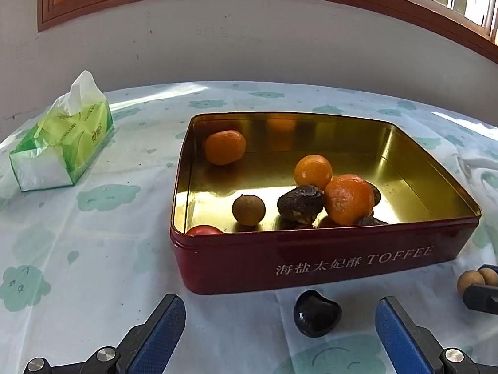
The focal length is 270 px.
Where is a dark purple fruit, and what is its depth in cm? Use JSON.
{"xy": [316, 316], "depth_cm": 14.3}
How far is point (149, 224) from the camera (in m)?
0.204
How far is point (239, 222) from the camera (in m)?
0.207
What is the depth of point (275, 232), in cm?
14.0
